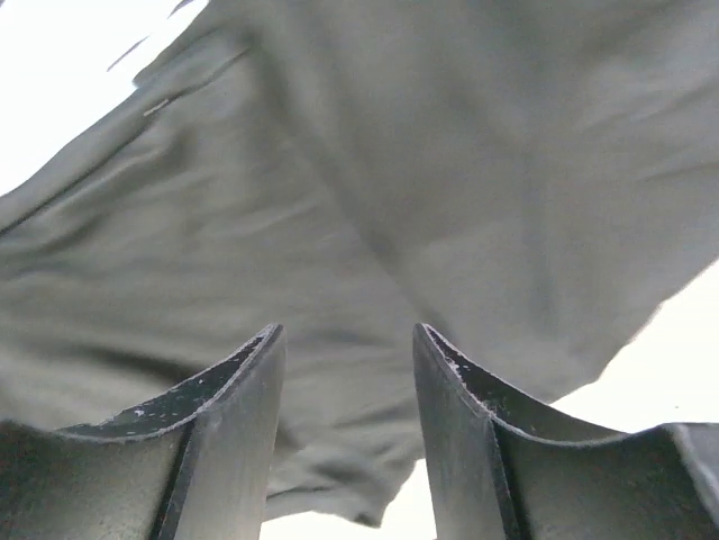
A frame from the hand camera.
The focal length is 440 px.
Operator: Tell me how far into the scene the spot at pixel 191,371 sits, measured from the camera.
Robot: 19.3 cm
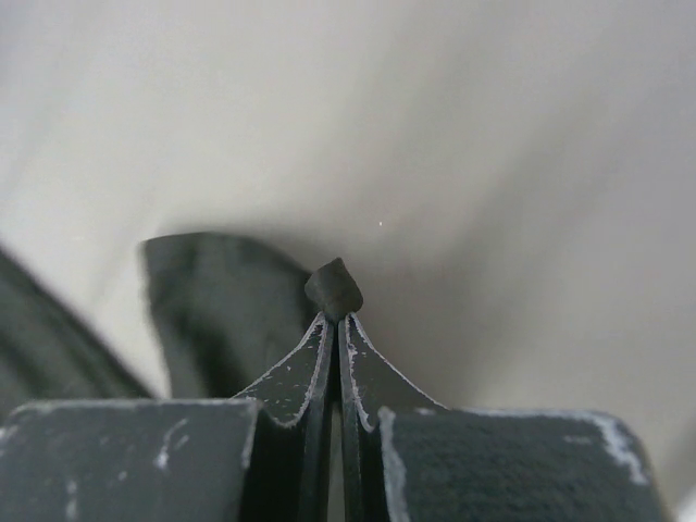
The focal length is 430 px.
Operator: Tell me how far into the scene the spot at pixel 476,347 sits, measured from the camera.
Robot: 18.8 cm
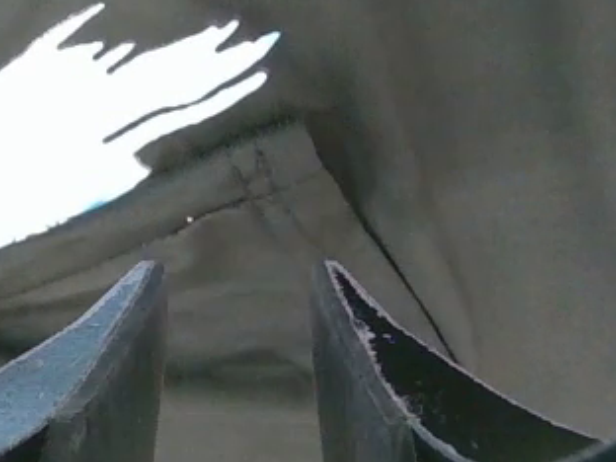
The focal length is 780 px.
Operator: Tell me how far into the scene the spot at pixel 372,6 sits, measured from the camera.
Robot: 15.3 cm
